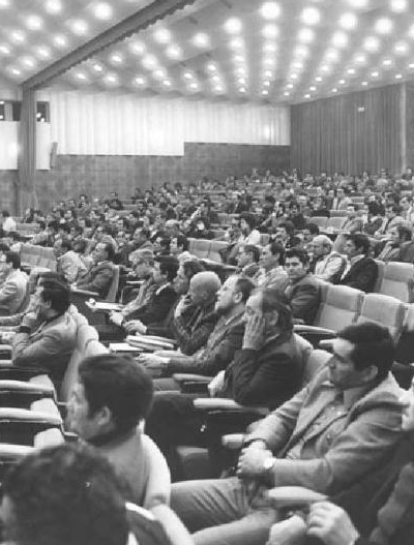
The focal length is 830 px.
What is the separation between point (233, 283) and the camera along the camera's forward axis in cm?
435

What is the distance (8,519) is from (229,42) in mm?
14605

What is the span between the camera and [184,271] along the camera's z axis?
570cm

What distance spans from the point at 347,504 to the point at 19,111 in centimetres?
2082

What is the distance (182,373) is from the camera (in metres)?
4.37

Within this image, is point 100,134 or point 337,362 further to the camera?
point 100,134

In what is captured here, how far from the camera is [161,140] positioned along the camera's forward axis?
2506cm

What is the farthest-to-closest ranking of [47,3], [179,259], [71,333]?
1. [47,3]
2. [179,259]
3. [71,333]

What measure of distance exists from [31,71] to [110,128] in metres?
5.33

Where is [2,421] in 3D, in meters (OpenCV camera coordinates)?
(-0.81, 0.59, 3.32)

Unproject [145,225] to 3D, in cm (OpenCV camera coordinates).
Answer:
(-96, -73, 1297)

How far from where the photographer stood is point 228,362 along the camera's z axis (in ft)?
13.6

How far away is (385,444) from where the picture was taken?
8.39 ft

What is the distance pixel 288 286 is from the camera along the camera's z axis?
5.94 metres

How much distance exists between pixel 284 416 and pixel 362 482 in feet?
2.15

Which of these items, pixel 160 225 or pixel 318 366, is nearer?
pixel 318 366

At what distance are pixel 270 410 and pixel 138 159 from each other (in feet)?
71.1

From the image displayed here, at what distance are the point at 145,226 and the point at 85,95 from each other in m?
12.0

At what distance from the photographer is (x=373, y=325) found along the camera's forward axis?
2.85m

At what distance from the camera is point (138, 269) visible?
271 inches

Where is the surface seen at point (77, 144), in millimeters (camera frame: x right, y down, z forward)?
(-3657, -3613, 23437)

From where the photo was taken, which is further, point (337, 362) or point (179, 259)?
point (179, 259)

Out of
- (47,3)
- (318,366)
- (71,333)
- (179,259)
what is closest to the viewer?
(318,366)
